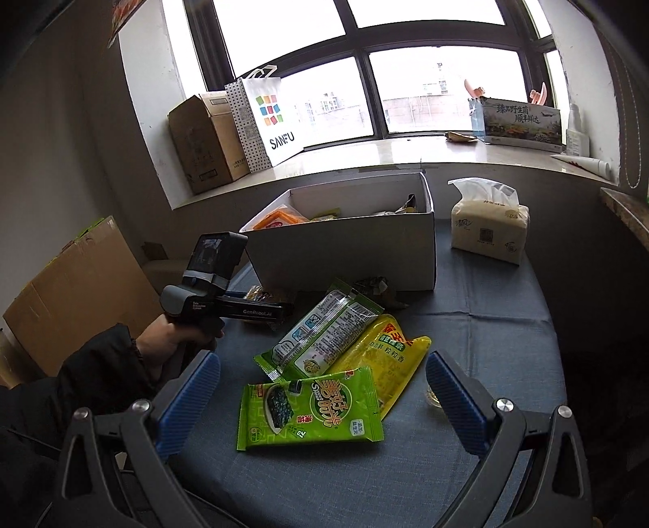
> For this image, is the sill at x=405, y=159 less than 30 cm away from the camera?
Nope
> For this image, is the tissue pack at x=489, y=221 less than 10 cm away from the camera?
Nope
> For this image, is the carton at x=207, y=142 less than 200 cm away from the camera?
Yep
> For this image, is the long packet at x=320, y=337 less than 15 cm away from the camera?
Nope
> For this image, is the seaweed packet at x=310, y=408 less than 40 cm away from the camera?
Yep
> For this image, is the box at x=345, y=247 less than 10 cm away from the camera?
Nope
